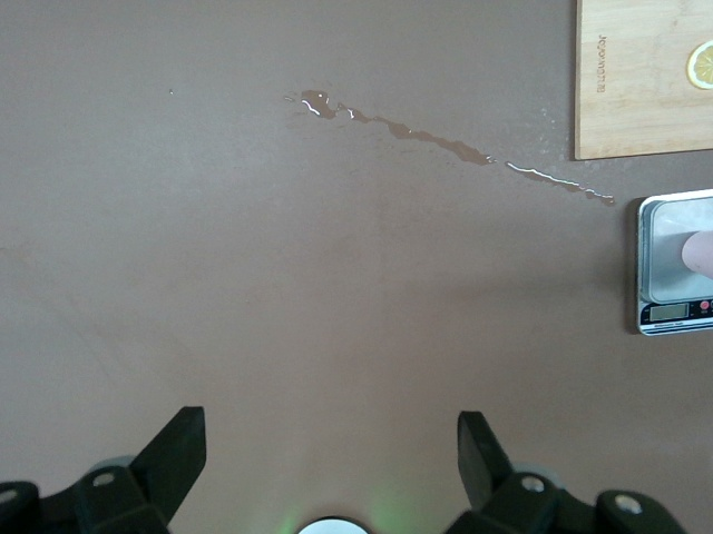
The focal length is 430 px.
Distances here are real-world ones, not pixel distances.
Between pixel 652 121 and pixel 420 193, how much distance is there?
32.1 cm

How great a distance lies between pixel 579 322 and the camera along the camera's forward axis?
647 millimetres

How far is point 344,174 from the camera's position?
603 mm

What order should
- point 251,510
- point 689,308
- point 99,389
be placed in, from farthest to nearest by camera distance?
point 251,510 → point 99,389 → point 689,308

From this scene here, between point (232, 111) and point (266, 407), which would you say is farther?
point (266, 407)

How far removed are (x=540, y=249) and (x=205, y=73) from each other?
527mm

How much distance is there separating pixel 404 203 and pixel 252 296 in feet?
0.861

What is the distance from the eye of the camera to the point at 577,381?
26.29 inches

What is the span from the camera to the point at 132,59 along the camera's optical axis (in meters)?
0.572

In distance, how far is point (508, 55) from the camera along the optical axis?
22.39 inches

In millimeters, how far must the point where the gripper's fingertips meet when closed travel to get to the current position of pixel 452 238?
492

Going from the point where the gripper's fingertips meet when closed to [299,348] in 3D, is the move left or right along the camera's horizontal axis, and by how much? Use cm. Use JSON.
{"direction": "left", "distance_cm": 8.2}

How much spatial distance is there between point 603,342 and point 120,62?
0.796m

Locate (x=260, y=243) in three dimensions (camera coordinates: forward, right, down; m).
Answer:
(0.625, -0.144, -0.042)

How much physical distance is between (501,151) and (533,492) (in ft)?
1.831

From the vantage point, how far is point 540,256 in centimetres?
62.6

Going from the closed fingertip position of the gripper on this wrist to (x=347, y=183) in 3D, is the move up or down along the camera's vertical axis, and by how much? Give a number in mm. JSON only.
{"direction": "up", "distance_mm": 187}

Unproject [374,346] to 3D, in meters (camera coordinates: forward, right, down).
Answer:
(0.657, 0.023, 0.114)

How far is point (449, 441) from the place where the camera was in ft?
2.267

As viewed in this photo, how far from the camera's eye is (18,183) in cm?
60.8

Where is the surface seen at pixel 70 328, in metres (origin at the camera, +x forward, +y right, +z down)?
(0.655, -0.443, 0.087)

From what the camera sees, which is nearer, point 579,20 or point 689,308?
point 579,20

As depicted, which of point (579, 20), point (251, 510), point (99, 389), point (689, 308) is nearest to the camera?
point (579, 20)

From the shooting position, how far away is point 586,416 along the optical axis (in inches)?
26.79

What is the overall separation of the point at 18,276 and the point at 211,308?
0.951ft

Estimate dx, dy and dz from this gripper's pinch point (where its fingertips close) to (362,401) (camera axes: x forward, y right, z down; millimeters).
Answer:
(513, 15, 141)
